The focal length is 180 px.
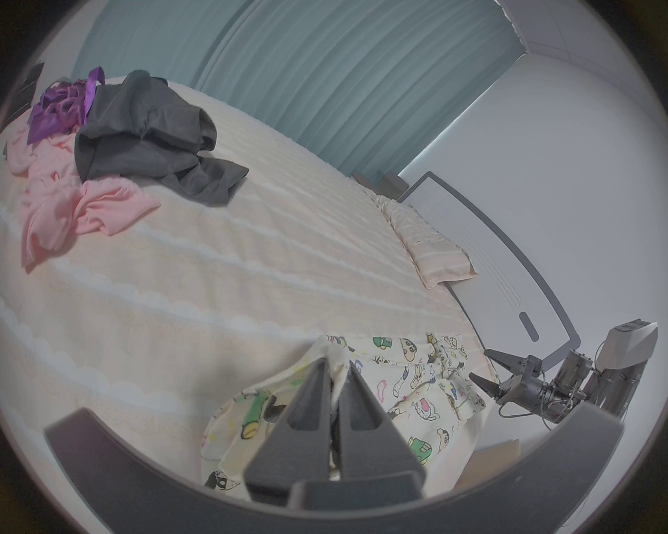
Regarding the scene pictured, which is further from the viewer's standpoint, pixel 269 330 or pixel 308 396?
pixel 269 330

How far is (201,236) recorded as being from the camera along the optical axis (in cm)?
18.5

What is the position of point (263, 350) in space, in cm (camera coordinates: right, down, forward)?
(-6.5, 7.9, 15.5)

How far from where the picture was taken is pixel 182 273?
0.15 m

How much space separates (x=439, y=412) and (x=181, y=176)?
546mm

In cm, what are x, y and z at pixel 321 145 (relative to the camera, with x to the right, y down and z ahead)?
(-8.6, -94.6, 123.4)

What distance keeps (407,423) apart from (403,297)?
31.4cm

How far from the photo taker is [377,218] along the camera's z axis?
2.778 ft

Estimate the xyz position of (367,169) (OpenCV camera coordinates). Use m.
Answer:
(0.314, -0.883, 1.489)

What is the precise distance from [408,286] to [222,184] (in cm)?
53.1

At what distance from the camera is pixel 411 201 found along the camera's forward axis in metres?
1.32

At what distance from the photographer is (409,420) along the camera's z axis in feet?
0.62

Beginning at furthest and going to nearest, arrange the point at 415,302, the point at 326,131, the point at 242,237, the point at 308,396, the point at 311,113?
the point at 326,131 > the point at 311,113 > the point at 415,302 > the point at 242,237 > the point at 308,396

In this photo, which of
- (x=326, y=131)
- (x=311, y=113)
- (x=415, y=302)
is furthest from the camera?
(x=326, y=131)

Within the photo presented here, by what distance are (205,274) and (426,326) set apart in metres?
0.48

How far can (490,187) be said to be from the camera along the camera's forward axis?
2.783 ft

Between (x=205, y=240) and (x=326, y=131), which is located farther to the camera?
(x=326, y=131)

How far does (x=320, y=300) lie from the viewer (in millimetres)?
251

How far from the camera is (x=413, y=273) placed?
642mm

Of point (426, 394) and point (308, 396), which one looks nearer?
point (308, 396)

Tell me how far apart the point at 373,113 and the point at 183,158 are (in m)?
1.46

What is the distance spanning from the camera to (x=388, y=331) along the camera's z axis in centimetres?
31.1

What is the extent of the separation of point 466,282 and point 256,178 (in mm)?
1066
